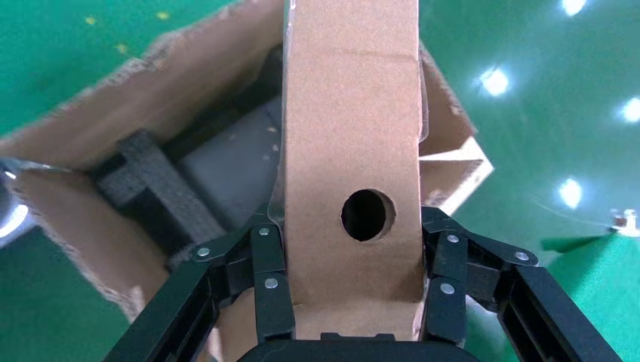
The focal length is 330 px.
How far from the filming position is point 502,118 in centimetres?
67.4

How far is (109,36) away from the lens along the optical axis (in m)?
0.48

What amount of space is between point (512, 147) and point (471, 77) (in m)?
0.17

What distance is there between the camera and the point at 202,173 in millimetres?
543

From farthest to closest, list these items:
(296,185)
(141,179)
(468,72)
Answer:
(468,72) > (141,179) > (296,185)

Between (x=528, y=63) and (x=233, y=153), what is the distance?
63.6cm

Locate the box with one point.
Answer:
(351,127)

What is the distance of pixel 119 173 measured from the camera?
43.3cm

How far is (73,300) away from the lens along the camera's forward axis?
46.0cm

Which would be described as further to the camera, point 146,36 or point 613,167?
point 613,167

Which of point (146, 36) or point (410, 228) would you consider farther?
point (146, 36)

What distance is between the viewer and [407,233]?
11.9 cm

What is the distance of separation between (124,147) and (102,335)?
0.28m

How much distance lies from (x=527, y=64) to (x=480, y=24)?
0.14 meters

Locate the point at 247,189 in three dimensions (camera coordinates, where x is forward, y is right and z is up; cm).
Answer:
(56.9, -12.8, -0.8)

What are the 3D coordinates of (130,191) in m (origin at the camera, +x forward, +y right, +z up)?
(0.435, -0.255, -0.010)

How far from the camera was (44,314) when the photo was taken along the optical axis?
453 mm

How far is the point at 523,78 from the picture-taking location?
26.84 inches
